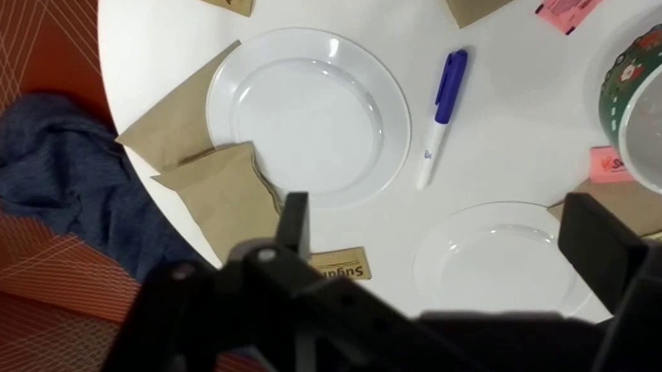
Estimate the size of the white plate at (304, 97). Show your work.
Actual size ~ 18.6 cm
Opposite edges: (229, 54), (397, 173)
Apparent size = sqrt((397 - 229)**2 + (173 - 54)**2) = 206 px
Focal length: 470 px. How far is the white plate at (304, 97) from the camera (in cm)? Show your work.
Distance = focal length * actual size / apparent size = 470 * 18.6 / 206 = 42.4 cm
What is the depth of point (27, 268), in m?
1.033
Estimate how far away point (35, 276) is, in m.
1.045
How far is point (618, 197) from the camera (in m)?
0.428
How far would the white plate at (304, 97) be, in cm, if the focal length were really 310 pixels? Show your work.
Distance = focal length * actual size / apparent size = 310 * 18.6 / 206 = 28.0 cm
